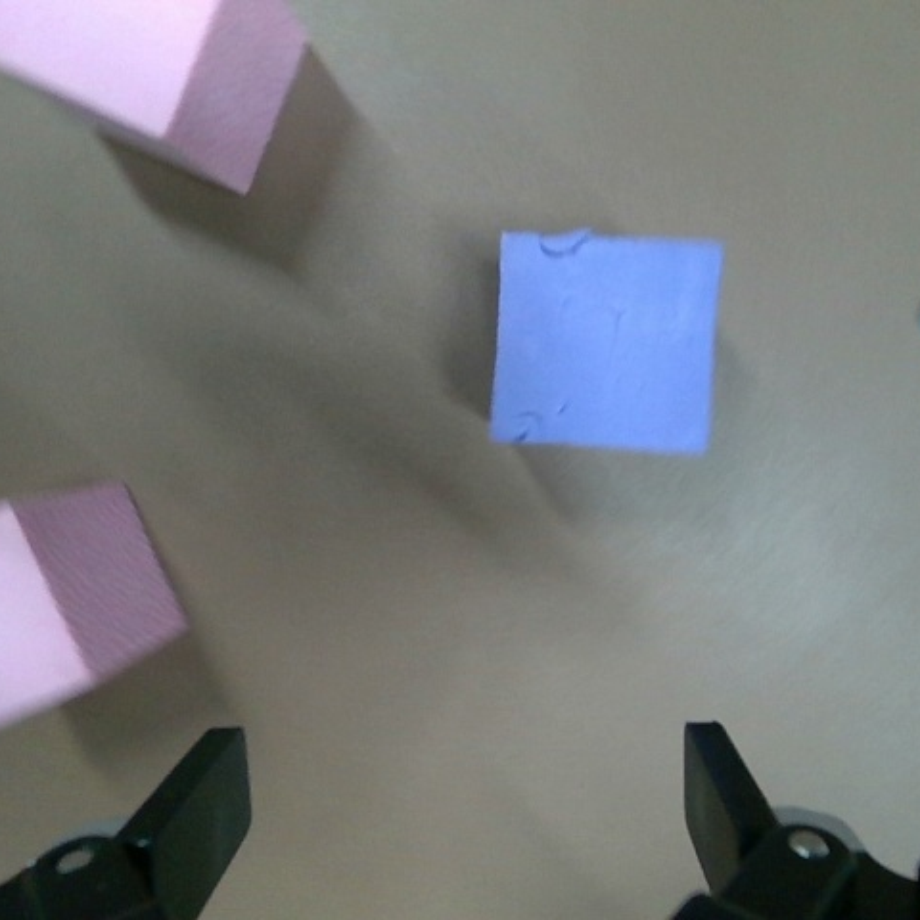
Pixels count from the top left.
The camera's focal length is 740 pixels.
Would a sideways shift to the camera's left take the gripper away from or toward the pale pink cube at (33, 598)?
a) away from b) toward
b) toward
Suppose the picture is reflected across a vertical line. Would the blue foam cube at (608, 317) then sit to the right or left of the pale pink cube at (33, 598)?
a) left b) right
a) left
